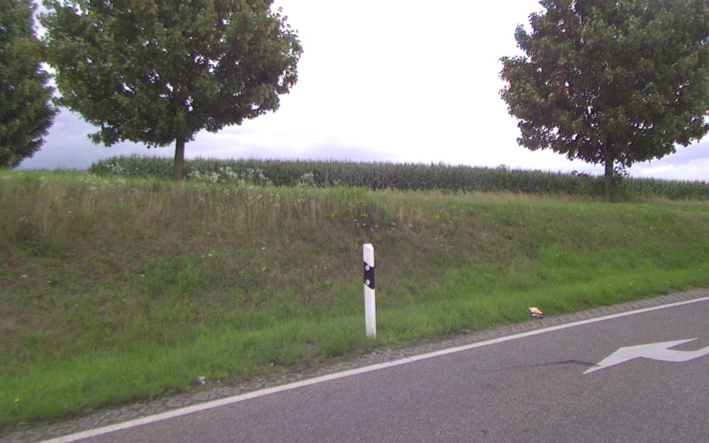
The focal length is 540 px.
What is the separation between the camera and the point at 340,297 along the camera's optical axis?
8.26 meters

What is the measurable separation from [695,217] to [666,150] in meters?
7.55

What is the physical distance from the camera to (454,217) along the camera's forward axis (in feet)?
39.2

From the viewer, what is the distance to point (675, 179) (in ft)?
128

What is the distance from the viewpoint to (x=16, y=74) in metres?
30.6

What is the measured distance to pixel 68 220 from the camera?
7791mm

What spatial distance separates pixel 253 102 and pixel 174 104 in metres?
2.52

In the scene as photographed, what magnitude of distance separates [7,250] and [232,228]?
3.15m

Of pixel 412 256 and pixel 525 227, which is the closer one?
pixel 412 256

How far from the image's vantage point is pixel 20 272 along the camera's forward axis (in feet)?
22.6

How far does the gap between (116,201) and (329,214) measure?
12.1 ft

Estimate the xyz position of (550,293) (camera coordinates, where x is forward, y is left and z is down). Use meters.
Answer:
(8.11, -2.95, 1.05)

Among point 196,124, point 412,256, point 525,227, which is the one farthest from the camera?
point 196,124

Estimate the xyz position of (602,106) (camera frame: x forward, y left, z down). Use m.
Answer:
(23.43, -10.86, -4.84)

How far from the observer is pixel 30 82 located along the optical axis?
30474mm

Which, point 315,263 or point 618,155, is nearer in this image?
point 315,263

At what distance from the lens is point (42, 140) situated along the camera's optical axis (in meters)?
32.8

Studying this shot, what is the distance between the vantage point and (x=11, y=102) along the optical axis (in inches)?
1183

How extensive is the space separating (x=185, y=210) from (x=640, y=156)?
20.7 m

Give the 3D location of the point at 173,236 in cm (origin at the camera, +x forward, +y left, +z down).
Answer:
(844, 278, 22)

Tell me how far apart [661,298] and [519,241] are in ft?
11.6

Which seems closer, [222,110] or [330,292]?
[330,292]

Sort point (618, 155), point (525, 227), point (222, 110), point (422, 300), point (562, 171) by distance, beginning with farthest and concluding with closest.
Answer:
point (562, 171)
point (618, 155)
point (222, 110)
point (525, 227)
point (422, 300)
